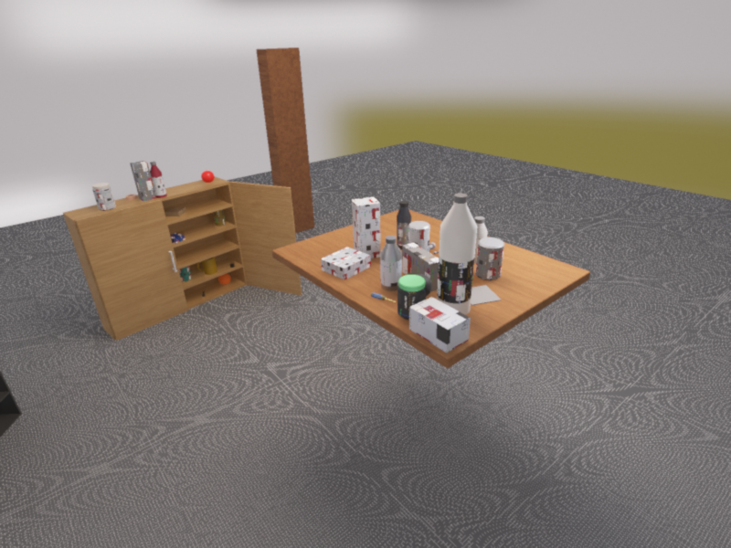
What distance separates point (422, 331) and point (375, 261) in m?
0.443

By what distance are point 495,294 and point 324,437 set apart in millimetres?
1042

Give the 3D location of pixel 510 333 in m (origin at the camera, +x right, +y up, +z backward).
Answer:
(0.803, -0.332, -2.520)

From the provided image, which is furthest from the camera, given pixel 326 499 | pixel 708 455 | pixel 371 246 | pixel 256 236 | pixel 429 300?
pixel 256 236

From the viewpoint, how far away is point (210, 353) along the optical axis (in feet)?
8.030

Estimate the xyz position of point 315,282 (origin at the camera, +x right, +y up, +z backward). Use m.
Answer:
(-0.154, -0.027, -1.407)

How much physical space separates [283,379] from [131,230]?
116.1cm

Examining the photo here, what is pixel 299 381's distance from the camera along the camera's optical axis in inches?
87.46

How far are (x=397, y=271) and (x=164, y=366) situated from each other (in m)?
1.632

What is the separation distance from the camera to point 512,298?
49.17 inches

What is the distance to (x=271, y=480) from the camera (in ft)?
5.648

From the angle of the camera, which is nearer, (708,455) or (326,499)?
(326,499)

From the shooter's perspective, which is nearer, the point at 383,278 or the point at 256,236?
the point at 383,278

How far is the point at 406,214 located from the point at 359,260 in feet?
0.800

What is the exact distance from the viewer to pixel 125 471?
5.836 ft

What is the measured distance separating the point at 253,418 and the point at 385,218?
41.38 inches

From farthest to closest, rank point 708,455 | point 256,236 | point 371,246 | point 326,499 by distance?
point 256,236 → point 708,455 → point 326,499 → point 371,246

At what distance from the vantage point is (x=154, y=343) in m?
2.539

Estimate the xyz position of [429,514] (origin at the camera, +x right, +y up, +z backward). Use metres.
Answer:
(0.221, -0.837, -1.580)

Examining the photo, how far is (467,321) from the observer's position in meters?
1.048

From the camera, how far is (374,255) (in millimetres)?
1500

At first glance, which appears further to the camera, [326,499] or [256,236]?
[256,236]

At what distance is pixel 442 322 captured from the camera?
1034 millimetres
